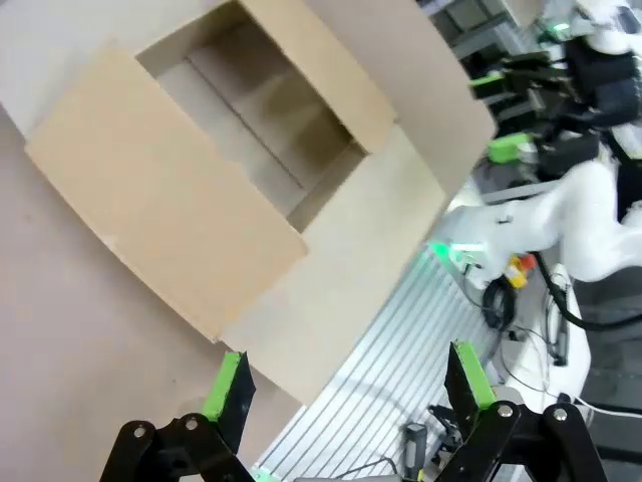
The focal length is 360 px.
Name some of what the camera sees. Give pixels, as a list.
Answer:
- box (172, 190)

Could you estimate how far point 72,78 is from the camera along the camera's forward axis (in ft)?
0.898

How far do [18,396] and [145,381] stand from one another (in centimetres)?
15.8

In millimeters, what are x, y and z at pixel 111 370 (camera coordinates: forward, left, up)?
(352, 227, -136)

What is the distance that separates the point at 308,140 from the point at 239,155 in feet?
0.336

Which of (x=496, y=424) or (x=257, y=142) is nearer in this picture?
(x=496, y=424)

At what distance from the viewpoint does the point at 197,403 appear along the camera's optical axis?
411 millimetres

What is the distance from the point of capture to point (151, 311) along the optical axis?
1.291ft

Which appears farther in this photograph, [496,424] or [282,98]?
[282,98]

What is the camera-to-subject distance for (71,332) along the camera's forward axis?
330 millimetres

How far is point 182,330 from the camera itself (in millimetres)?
414

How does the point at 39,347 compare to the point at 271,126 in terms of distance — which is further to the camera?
the point at 271,126

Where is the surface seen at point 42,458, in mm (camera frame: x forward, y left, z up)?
(275, 302, -234)

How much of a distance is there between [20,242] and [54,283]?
0.061 metres

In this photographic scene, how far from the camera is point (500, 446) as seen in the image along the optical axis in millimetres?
78

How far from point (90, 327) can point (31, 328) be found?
71 millimetres

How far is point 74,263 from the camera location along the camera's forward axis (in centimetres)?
34.2

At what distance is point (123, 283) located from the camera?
0.377 m
